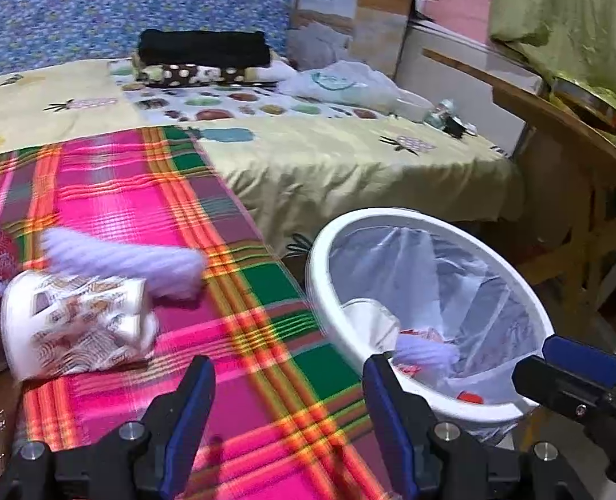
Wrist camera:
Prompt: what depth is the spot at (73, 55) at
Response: approx. 37.1 inches

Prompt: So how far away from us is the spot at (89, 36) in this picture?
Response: approx. 36.7 inches

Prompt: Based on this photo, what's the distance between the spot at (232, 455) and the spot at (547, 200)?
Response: approx. 47.3 inches

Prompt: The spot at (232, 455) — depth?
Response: approx. 5.8 inches

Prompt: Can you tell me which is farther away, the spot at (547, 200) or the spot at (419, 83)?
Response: the spot at (419, 83)

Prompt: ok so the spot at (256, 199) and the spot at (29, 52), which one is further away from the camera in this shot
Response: the spot at (29, 52)

